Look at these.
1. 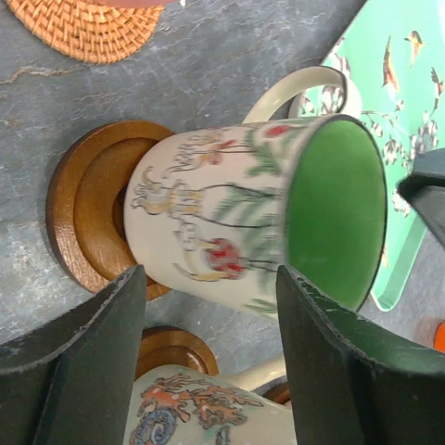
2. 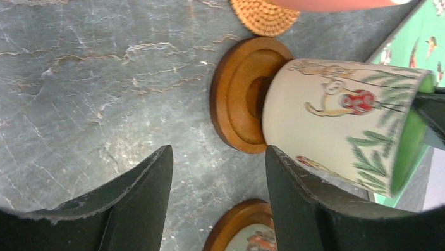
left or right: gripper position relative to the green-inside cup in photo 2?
Left
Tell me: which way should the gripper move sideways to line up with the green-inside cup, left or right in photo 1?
Right
